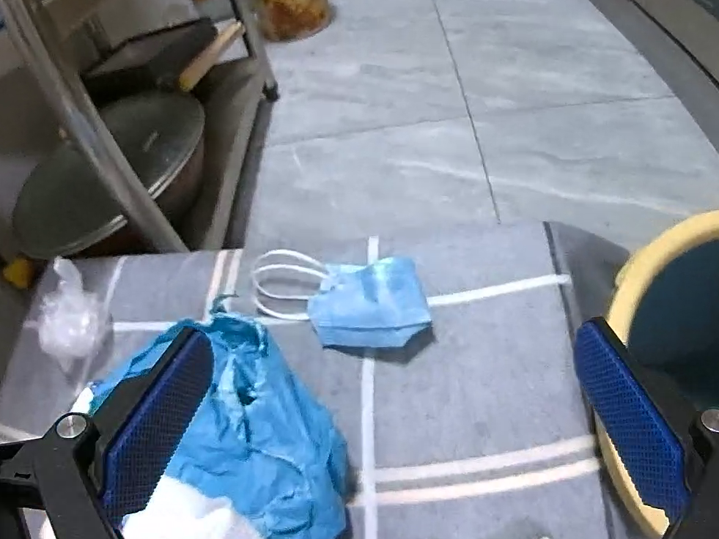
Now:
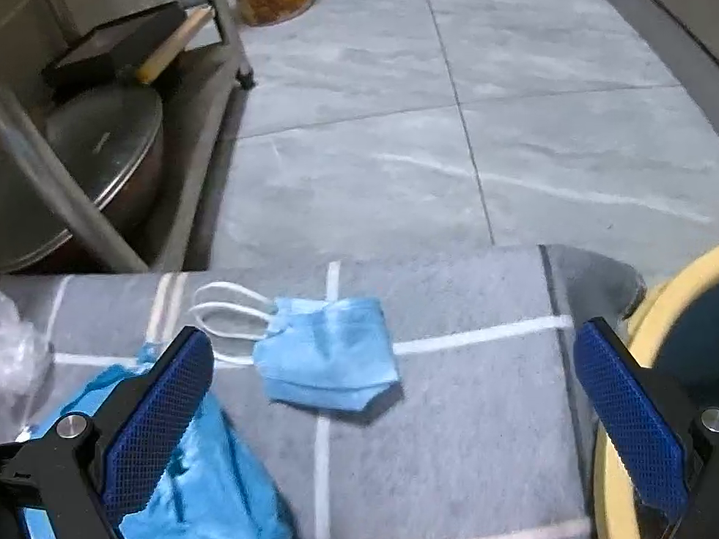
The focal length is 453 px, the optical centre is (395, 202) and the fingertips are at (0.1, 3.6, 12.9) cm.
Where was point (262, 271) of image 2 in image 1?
[311, 244]
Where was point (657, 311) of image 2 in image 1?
[637, 267]
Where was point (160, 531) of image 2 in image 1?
[228, 455]
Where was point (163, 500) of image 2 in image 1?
[232, 426]
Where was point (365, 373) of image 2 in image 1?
[406, 314]
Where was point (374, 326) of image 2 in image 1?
[411, 279]
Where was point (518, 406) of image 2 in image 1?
[529, 344]
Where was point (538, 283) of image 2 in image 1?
[542, 251]
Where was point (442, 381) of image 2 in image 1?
[465, 326]
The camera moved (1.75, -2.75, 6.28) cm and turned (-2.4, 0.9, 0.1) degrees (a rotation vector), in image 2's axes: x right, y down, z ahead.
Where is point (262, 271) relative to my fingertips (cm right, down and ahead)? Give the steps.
In image 1: (311, 244)
Lens distortion: small
Corrected for the turn = (311, 244) rotated by (2.4, -0.9, -0.1) degrees = (304, 225)
Shift in y = 225 - 271 = -46 px
Pixels from centre = 225 - 202 = 23 px
Depth = (focal length * move down - pixels from centre * move ahead) / shift = (453 * (-2.75) - 23 * 6.28) / (-46) = (-1245.75 - 144.44) / (-46) = -1390.19 / (-46) = 30.2 cm
Right of the camera: about -9.3 cm
Down from the camera: about 4.8 cm
From the fingertips = (right, down, depth) - fingertips = (-9.3, 4.8, 30.2) - (0.1, 3.6, 12.9) = (-9.4, 1.2, 17.3) cm
Would closing now pinch that exact spot? no
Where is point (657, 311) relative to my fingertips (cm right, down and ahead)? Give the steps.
In image 1: (637, 267)
Lens distortion: too large to triangulate
Depth: about 20.3 cm
Right of the camera: about 13.7 cm
Down from the camera: about 5.7 cm
From the fingertips = (right, down, depth) - fingertips = (13.7, 5.7, 20.3) - (0.1, 3.6, 12.9) = (13.6, 2.1, 7.4) cm
Would closing now pinch that exact spot? no
